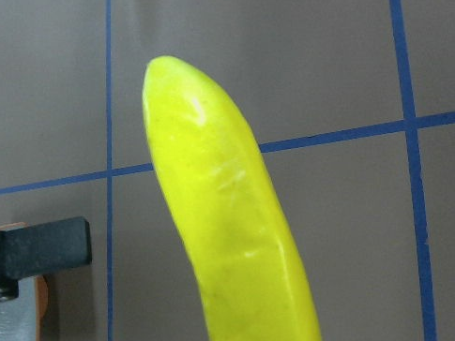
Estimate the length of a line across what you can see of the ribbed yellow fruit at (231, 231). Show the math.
True size ≈ 3.7 cm
Endpoints: (184, 245), (284, 217)
Apparent size = √((284 − 184)² + (245 − 217)²) = 104 px
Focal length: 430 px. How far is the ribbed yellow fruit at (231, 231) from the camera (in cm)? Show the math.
Depth = focal length × true size ÷ apparent size = 430 × 3.7 ÷ 104 = 15.3 cm
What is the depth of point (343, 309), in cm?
40.5
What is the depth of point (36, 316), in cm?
59.1
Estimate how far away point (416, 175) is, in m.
0.378
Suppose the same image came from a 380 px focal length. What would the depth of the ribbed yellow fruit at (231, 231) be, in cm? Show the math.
Depth = focal length × true size ÷ apparent size = 380 × 3.7 ÷ 104 = 13.5 cm
